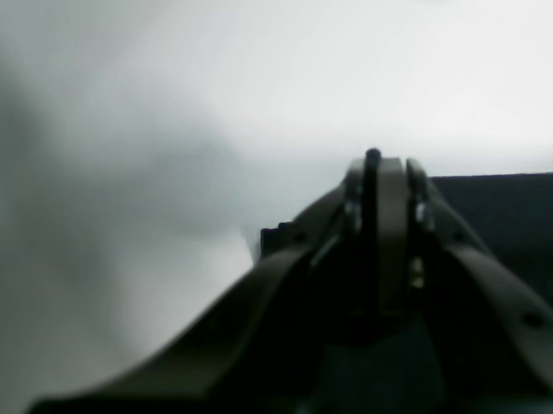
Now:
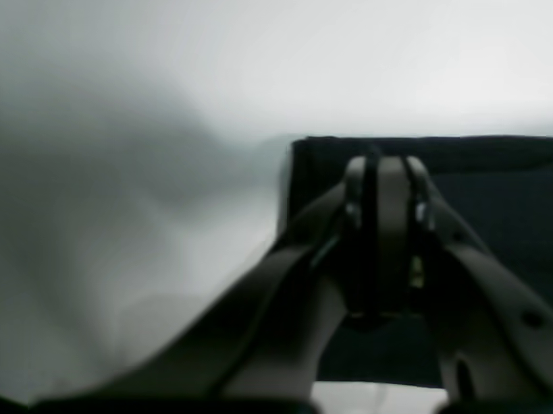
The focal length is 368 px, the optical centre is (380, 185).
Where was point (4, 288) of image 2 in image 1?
out of view
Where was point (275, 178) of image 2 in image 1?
hidden
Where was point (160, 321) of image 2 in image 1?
out of view
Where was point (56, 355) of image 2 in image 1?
out of view
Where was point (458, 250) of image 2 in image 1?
on the gripper
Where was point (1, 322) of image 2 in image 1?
out of view
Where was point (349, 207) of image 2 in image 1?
on the gripper
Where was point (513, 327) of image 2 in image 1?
on the gripper
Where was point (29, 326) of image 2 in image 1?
out of view
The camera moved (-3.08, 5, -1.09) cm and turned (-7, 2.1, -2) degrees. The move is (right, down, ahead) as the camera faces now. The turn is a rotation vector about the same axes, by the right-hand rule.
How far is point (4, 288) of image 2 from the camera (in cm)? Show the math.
Same point in image 1: out of view, so can't triangulate
Estimated depth ≈ 21.9 cm
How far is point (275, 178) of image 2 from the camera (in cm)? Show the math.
Same point in image 1: hidden, so can't triangulate
Estimated depth ≈ 22.6 cm
